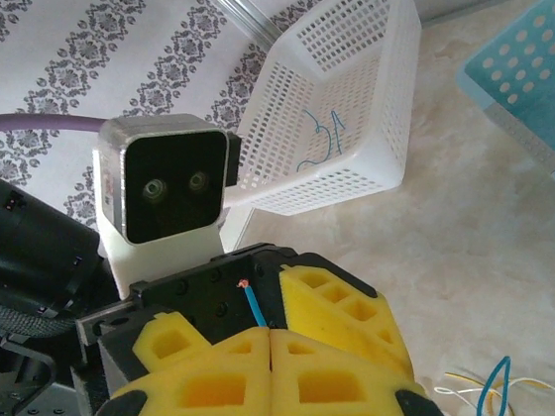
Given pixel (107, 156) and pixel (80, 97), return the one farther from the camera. Pixel (80, 97).
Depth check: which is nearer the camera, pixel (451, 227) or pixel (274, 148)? Pixel (451, 227).
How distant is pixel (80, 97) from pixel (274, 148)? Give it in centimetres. 34.9 centimeters.
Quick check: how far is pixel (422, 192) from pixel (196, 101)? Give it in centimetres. 50.6 centimeters.
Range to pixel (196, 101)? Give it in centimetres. 75.8 centimeters.
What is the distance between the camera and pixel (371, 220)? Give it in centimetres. 44.0 centimeters.
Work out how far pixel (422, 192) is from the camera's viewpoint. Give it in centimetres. 40.5 centimeters.
